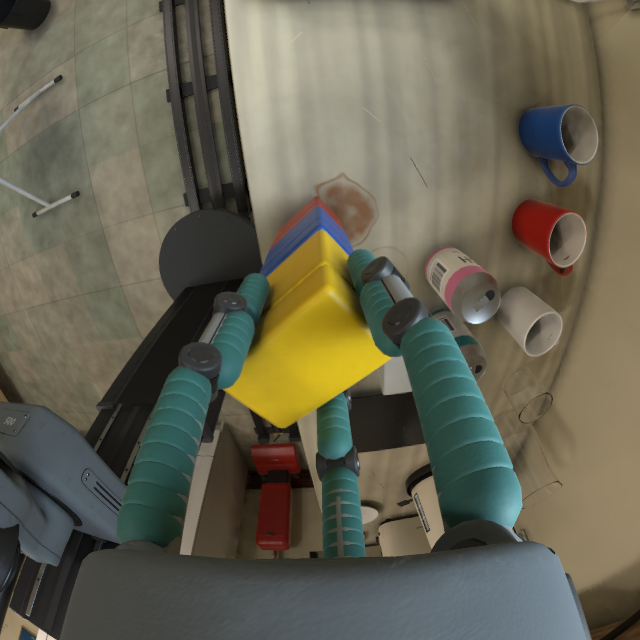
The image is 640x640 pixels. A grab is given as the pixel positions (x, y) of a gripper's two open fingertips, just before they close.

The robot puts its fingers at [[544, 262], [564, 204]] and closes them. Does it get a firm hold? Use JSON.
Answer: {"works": true}

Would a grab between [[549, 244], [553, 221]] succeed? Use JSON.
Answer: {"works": false, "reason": "misses"}

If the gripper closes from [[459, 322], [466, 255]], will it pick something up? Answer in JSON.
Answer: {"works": true}

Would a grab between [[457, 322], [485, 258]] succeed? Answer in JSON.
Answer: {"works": true}

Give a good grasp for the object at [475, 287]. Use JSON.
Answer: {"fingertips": [[444, 316], [491, 264]]}

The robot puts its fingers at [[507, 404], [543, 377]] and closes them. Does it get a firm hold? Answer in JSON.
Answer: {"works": true}

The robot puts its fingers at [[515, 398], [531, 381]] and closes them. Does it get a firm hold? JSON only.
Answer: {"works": false, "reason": "finger_hits_object"}

